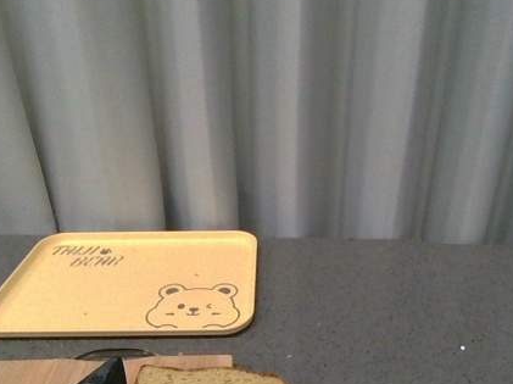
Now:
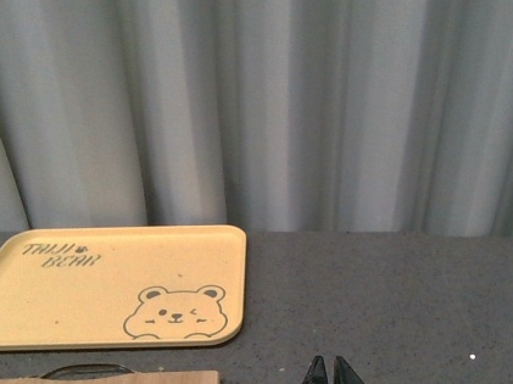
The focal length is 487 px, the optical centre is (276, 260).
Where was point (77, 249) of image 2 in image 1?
[101, 250]
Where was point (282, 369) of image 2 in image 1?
[289, 356]
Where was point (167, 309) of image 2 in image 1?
[185, 303]
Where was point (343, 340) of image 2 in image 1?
[344, 332]
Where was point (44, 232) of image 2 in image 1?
[71, 235]
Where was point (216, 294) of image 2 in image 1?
[229, 291]
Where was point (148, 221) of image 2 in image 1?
[166, 225]
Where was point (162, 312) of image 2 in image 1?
[180, 306]
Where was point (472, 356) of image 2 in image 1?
[462, 347]
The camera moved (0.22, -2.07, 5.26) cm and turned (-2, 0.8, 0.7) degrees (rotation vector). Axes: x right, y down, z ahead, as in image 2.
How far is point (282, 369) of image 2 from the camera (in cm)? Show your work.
Match in image 1: (289, 356)
Lens distortion: small
Without the rotation = (289, 356) rotated by (2, -0.8, -0.7) degrees = (283, 338)
Parallax in y = 338 - 369 = -31 px
Pixels from centre = 338 - 260 = 78 px
Depth = (focal length * move down - pixels from centre * move ahead) / parallax = (487 * (-2.07) - 78 * 5.26) / (-31) = (-1008.09 - 410.28) / (-31) = -1418.37 / (-31) = 45.8 cm
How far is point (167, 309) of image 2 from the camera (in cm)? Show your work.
Match in image 1: (185, 303)
Lens distortion: small
Without the rotation = (185, 303) rotated by (2, -0.8, -0.7) degrees = (179, 287)
Parallax in y = 287 - 309 = -22 px
Pixels from centre = 287 - 260 = 27 px
Depth = (focal length * move down - pixels from centre * move ahead) / parallax = (487 * (-2.07) - 27 * 5.26) / (-22) = (-1008.09 - 142.02) / (-22) = -1150.11 / (-22) = 52.3 cm
